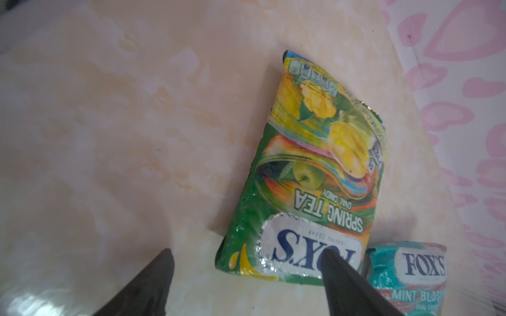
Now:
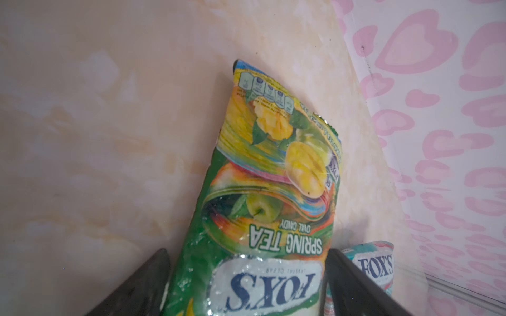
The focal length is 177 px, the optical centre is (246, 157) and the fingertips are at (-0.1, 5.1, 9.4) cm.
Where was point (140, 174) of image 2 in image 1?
[210, 142]
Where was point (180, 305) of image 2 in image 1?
[236, 246]
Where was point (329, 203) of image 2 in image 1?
[371, 186]
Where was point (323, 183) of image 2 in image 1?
[366, 165]
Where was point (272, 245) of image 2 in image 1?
[314, 210]
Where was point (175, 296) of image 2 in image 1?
[233, 238]
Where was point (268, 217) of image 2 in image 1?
[311, 184]
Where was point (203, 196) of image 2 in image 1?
[256, 161]
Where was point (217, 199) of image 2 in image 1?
[268, 164]
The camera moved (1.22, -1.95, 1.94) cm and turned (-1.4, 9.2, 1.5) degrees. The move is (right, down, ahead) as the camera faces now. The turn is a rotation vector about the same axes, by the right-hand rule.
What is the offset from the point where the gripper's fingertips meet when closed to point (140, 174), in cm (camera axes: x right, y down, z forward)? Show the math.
Same point in image 1: (210, 142)
Lens distortion: small
Without the rotation = (210, 142) rotated by (1.4, -9.2, -1.5) degrees = (179, 138)
Parallax in x = 179 - 140 = 39 px
Pixels from centre = 179 - 246 = -67 px
Depth = (focal length * move right - pixels from centre * move ahead) / parallax = (177 * 1.22 - (-67) * 1.94) / 39 = (215.94 - (-129.98)) / 39 = 345.92 / 39 = 8.9 cm
Right of the camera = (x - centre x) * depth / focal length = (140 - 246) * 8.9 / 177 = -5.3 cm
Down from the camera = (y - centre y) * depth / focal length = (174 - 157) * 8.9 / 177 = 0.9 cm
From the fingertips = (right, down, depth) - fingertips = (-5.3, 0.9, 8.9) - (-0.1, 5.1, 9.4) = (-5.2, -4.2, -0.5) cm
Between the fingers? no
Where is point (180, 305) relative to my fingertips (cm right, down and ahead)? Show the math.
Same point in image 1: (236, 246)
Lens distortion: small
Without the rotation = (236, 246) rotated by (1.4, -9.2, -1.5) degrees = (210, 243)
Parallax in y = 243 - 305 = -62 px
Pixels from centre = 243 - 157 = 86 px
Depth = (focal length * move down - pixels from centre * move ahead) / parallax = (177 * (-1.95) - 86 * 1.94) / (-62) = (-345.15 - 166.84) / (-62) = -511.99 / (-62) = 8.3 cm
Right of the camera: about -3.1 cm
Down from the camera: about 6.5 cm
From the fingertips = (right, down, depth) - fingertips = (-3.1, 6.5, 8.3) - (-0.1, 5.1, 9.4) = (-3.0, 1.4, -1.1) cm
Between the fingers? maybe
